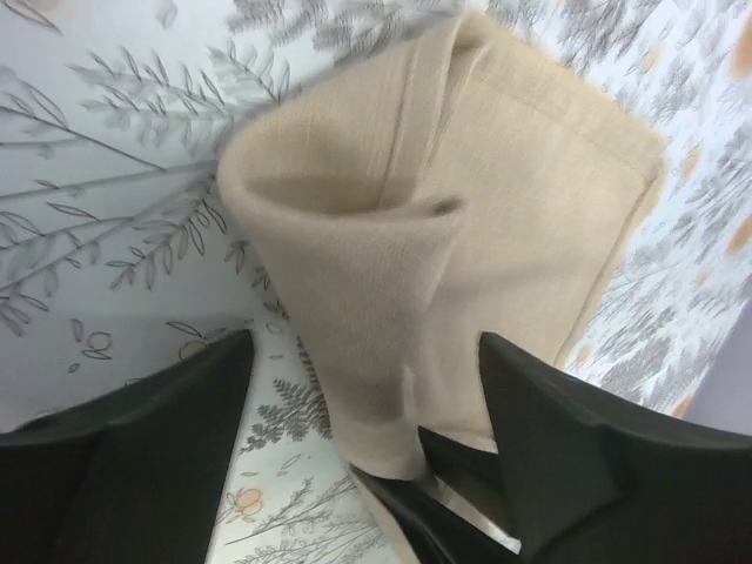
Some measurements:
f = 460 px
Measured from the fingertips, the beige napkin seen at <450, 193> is 6.5 cm away.
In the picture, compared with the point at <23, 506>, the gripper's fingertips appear higher.
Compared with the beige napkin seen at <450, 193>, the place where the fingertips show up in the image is lower.
